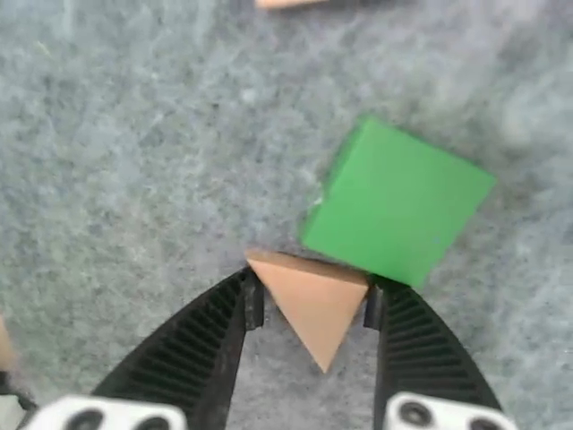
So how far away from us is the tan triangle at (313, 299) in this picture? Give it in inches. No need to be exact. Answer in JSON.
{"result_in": 4}
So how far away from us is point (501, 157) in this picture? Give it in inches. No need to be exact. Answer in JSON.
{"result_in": 4}
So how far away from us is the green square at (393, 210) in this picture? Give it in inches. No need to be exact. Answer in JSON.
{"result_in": 4}
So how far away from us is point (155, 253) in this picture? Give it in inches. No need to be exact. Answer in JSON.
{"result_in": 5}
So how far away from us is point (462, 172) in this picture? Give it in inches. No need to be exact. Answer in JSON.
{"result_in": 4}
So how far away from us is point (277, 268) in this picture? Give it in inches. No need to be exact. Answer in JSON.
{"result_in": 4}
